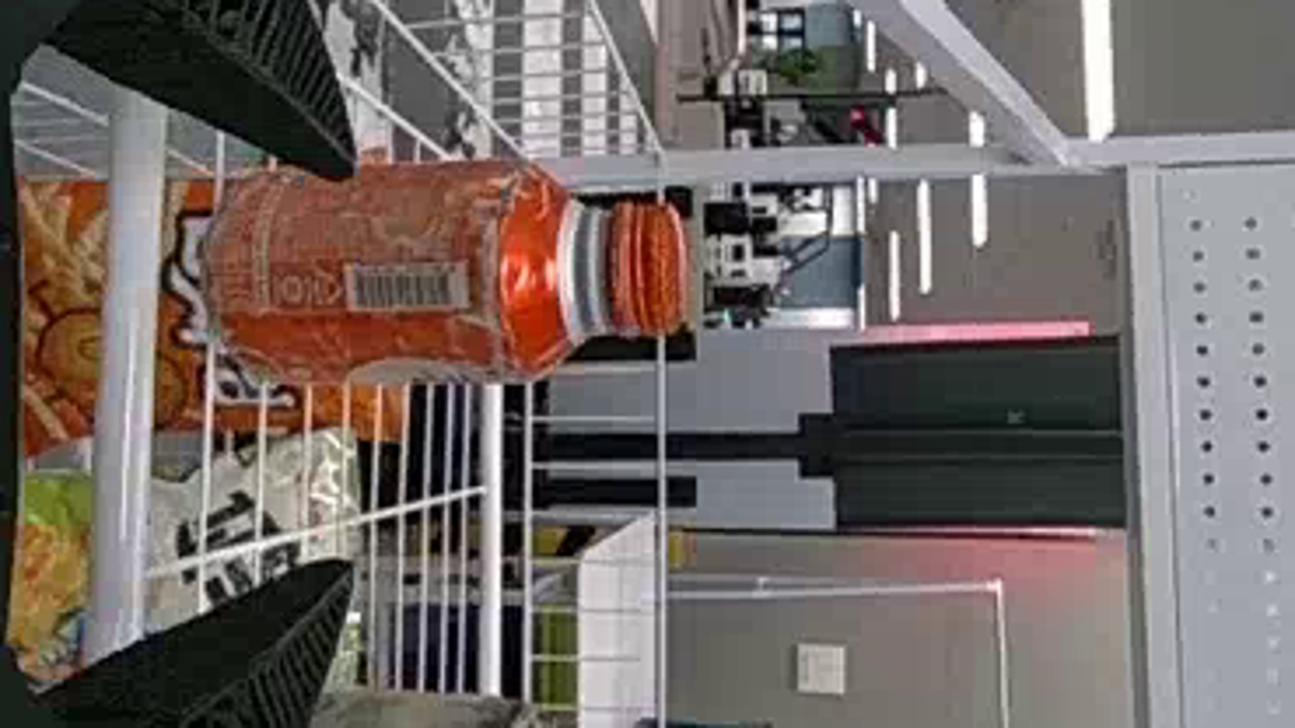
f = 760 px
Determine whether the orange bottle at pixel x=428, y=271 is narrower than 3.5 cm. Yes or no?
no
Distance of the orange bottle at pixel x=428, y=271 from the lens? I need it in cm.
approximately 19.8 cm
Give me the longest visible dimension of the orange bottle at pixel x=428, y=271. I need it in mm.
approximately 131 mm
